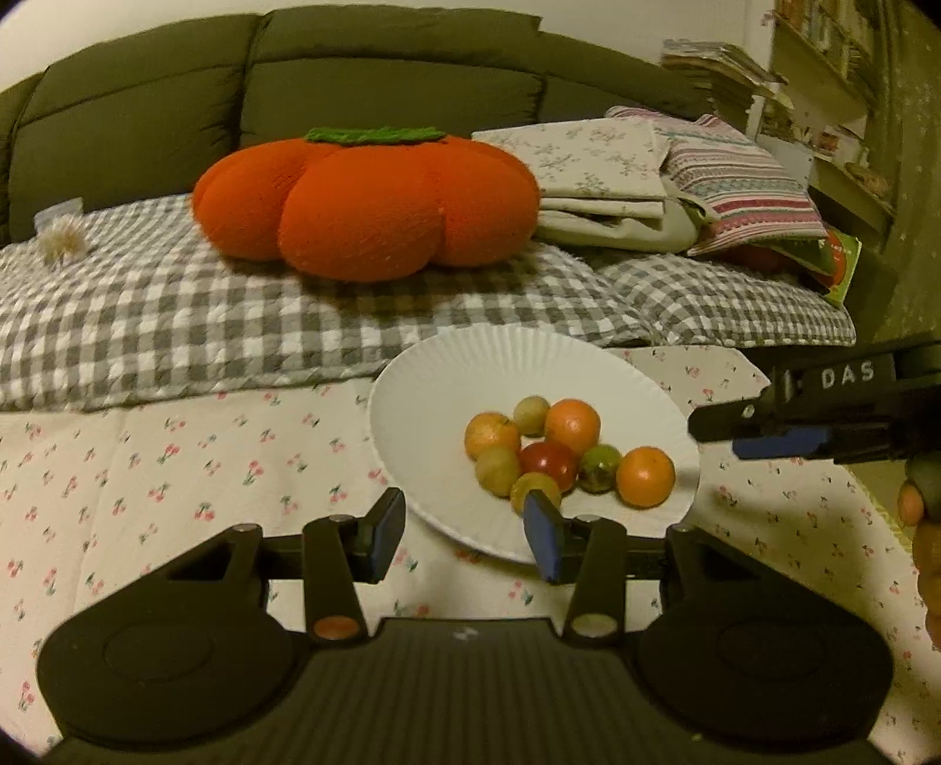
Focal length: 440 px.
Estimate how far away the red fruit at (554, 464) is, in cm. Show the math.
Real size ~ 3.5 cm
Edge pixels: (523, 449), (576, 475)
Size in the image = sqrt((576 - 523)**2 + (475 - 449)**2) = 59 px
Distance = focal length * real size / size in the image = 440 * 3.5 / 59 = 26.1 cm
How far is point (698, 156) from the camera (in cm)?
54.0
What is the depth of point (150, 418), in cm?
27.1
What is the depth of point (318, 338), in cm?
32.0
